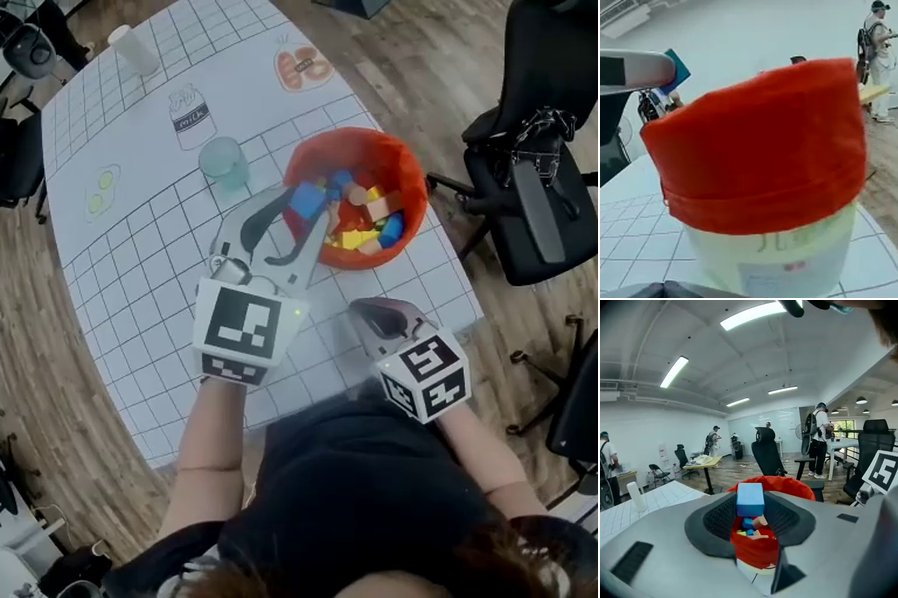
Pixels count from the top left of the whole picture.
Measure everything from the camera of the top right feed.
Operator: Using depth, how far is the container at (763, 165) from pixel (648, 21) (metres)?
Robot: approximately 4.504 m
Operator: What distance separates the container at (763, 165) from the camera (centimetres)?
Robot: approximately 9.9 cm
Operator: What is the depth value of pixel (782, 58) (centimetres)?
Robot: approximately 361.6 cm
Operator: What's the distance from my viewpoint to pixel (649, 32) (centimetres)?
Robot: approximately 328.9 cm
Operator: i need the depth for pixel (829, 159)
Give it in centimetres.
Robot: approximately 10.7 cm
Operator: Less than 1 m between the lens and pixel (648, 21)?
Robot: no
